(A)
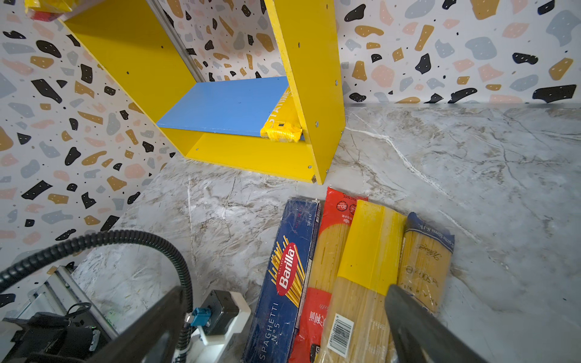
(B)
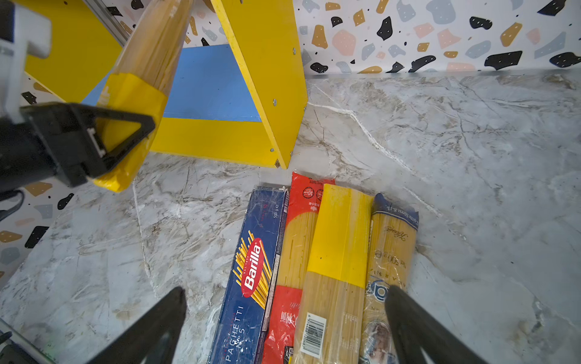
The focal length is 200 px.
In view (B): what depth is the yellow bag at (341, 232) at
30.8 cm.
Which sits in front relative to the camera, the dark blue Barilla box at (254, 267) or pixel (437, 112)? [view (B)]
The dark blue Barilla box at (254, 267).
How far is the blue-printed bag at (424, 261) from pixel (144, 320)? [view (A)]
34.1 cm.
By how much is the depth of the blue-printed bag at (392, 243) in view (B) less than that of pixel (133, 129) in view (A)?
40.8 cm.
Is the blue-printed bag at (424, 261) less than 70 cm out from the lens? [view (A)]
Yep.
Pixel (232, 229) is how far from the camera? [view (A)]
47.7 cm.
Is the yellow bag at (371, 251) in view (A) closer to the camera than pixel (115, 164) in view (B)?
Nope.
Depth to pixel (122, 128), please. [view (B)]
24.1 cm.
